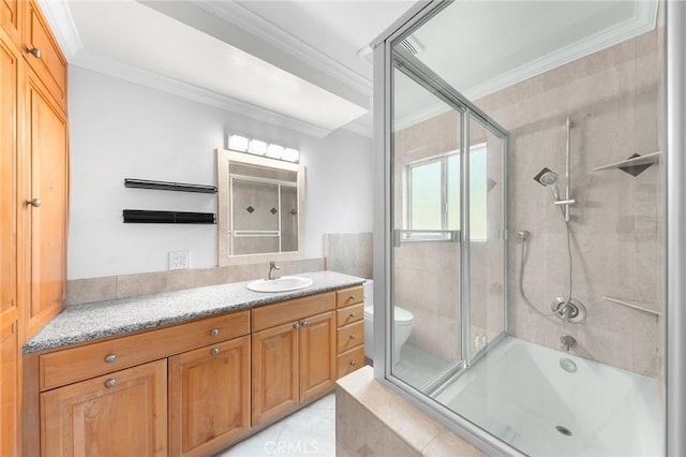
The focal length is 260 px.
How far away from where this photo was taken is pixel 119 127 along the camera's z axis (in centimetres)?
162

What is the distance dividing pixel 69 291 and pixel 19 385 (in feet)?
2.11

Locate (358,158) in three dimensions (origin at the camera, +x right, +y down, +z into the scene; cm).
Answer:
(18, -81, 299)

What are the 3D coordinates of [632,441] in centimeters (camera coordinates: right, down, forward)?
(114, 83, 101)

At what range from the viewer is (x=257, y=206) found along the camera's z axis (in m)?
2.20

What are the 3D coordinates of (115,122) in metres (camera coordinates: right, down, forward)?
(-1.42, -0.66, 1.61)

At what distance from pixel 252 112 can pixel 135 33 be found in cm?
87

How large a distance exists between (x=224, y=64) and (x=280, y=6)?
1.52 ft

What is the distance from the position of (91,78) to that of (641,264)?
308cm

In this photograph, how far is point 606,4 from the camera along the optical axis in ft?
4.17

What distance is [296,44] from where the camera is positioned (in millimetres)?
1661

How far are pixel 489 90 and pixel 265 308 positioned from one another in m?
2.01

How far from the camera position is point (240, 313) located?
153 centimetres

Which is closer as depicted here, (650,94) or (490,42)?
(650,94)

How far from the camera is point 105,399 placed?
1.15m

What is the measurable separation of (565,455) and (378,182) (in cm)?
160

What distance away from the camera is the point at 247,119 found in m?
2.13

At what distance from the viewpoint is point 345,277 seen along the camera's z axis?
2305 millimetres

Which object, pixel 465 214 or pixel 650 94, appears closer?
pixel 650 94

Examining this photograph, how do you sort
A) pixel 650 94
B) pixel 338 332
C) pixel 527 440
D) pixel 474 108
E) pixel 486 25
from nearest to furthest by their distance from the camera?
pixel 650 94, pixel 527 440, pixel 486 25, pixel 474 108, pixel 338 332

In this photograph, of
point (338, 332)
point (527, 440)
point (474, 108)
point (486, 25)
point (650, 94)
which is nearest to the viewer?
point (650, 94)

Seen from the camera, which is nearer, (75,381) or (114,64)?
(75,381)

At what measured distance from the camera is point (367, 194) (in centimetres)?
311
